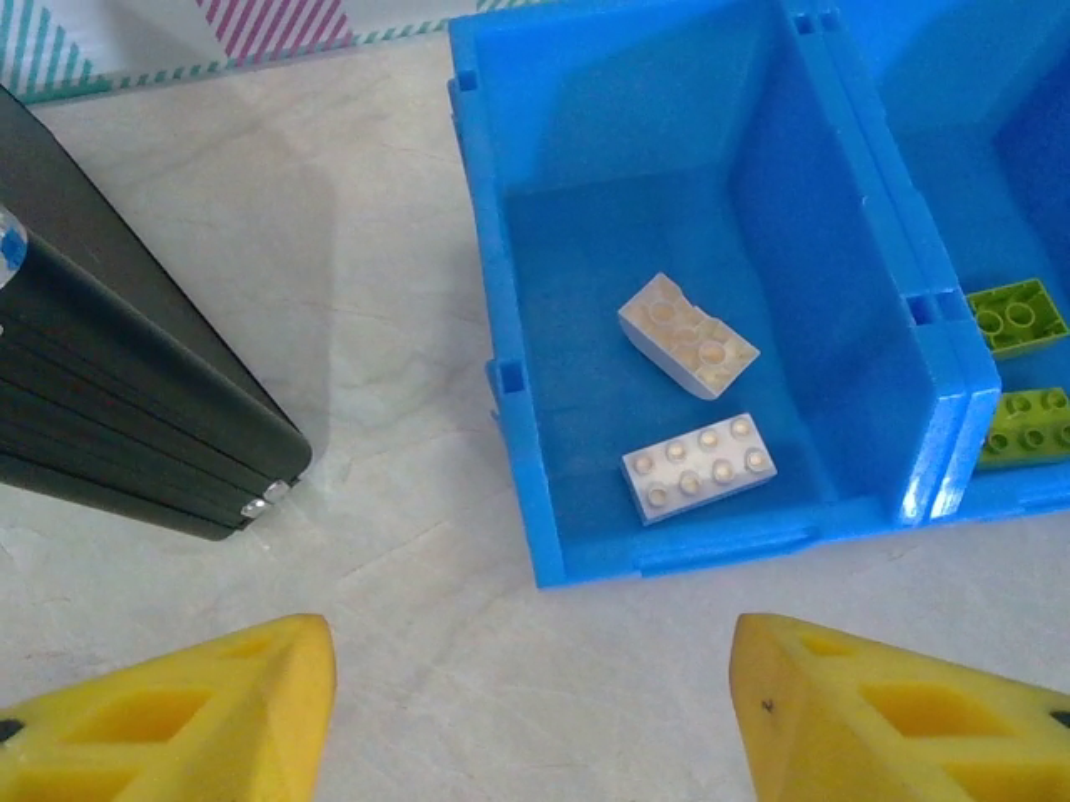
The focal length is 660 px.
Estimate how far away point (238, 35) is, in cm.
42.0
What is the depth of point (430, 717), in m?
0.292
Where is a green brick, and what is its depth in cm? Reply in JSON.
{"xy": [1020, 321], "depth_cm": 32.1}
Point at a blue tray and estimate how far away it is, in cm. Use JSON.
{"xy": [704, 142], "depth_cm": 36.2}
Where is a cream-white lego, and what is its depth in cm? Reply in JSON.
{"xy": [689, 343], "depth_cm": 31.6}
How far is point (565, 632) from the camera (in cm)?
30.1
